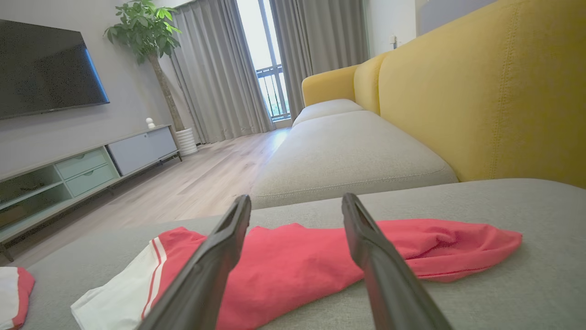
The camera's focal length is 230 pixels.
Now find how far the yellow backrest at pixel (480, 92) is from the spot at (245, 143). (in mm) 2953 mm.
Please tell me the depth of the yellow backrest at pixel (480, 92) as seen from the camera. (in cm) 45.5 cm.
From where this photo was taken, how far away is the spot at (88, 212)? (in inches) 73.2 in.
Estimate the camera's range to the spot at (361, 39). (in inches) 122.0 in.
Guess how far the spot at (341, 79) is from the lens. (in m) 2.498 m.
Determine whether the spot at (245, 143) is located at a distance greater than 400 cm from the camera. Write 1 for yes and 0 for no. 0
